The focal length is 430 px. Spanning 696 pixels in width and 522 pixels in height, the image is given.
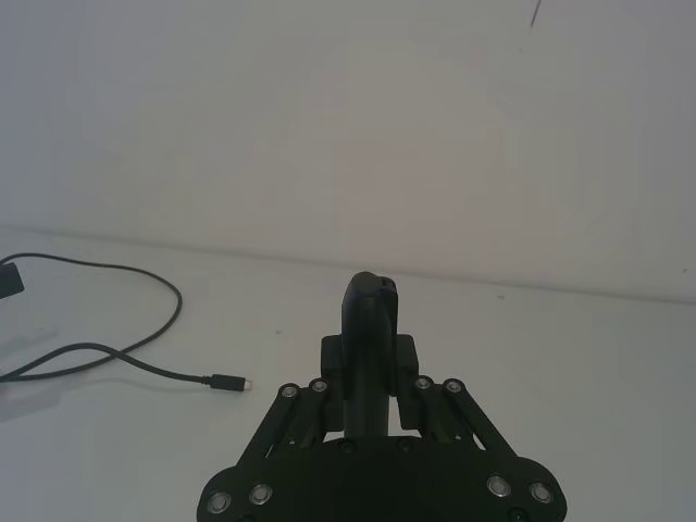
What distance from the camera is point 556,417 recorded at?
341 millimetres

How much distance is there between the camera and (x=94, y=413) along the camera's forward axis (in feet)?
1.042

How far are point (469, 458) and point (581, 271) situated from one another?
467mm

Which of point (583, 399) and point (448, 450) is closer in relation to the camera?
point (448, 450)

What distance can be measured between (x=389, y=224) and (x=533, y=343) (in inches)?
7.93

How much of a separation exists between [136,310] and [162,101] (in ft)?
0.768

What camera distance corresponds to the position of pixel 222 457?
28.8 centimetres

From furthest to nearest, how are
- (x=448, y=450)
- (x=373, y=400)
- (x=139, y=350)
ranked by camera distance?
(x=139, y=350), (x=373, y=400), (x=448, y=450)

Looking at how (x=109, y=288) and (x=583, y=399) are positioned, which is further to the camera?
(x=109, y=288)

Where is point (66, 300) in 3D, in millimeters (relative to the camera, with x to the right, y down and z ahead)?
(-291, 41, 444)

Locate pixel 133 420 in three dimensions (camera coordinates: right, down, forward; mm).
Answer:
(-156, 118, 314)

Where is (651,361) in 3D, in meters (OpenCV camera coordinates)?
(0.290, 0.095, 0.400)

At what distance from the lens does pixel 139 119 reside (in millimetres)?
493

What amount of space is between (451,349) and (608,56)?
311mm

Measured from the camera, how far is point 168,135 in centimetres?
49.7

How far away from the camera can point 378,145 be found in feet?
1.524

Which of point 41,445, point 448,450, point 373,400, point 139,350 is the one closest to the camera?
point 448,450

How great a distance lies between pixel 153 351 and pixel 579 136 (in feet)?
1.516

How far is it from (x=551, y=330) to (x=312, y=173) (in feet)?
1.008

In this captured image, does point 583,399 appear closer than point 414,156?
Yes

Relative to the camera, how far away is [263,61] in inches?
17.35

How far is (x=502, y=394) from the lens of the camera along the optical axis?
36.0cm

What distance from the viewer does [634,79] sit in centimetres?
40.2
